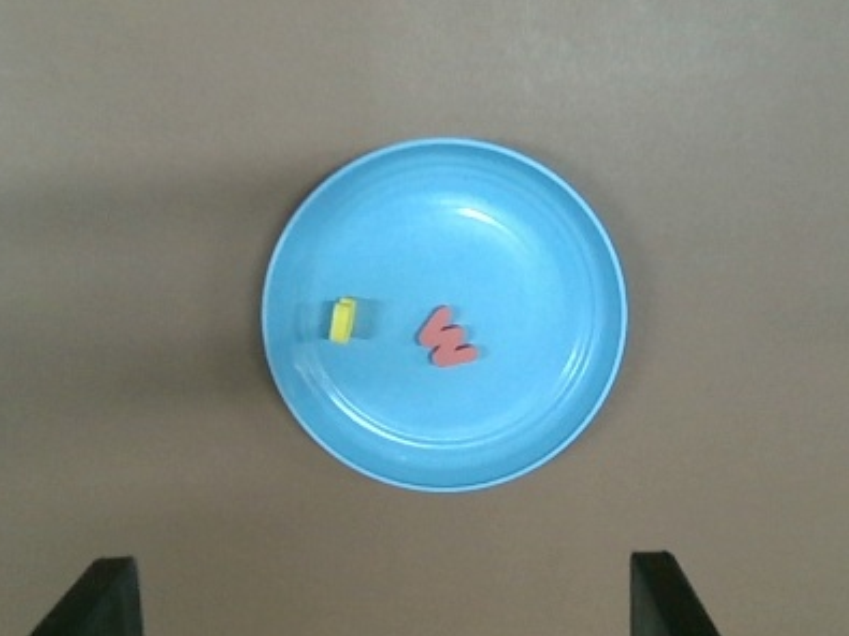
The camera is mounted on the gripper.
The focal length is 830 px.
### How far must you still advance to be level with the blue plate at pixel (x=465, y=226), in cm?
approx. 30.4 cm

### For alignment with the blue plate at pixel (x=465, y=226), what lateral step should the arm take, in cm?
right by 2.6 cm

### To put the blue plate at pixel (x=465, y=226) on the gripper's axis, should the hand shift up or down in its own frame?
up

